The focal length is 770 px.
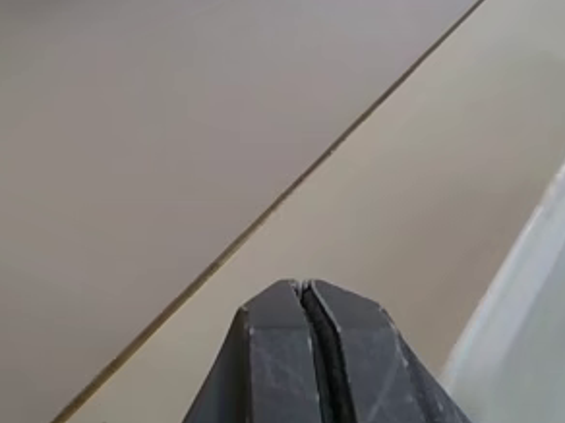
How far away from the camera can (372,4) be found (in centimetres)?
30.7

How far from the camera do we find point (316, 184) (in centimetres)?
24.2

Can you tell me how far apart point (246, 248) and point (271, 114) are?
2.30 inches

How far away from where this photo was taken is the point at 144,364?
195 millimetres

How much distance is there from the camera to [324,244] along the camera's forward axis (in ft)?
0.740

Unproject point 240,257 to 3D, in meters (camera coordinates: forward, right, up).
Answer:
(0.220, -0.012, -0.014)

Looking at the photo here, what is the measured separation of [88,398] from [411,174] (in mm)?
122

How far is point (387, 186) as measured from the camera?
0.796 ft

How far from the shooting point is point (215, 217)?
230 mm

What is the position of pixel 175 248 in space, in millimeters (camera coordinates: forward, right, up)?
(221, -32, -11)

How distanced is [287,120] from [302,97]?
13mm

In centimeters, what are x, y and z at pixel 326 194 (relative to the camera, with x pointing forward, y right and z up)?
(23.9, 1.3, 0.5)

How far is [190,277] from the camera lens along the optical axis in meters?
0.215

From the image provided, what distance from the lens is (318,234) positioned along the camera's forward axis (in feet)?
0.747

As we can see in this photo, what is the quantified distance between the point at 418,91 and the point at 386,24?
0.040m

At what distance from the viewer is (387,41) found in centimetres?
29.2
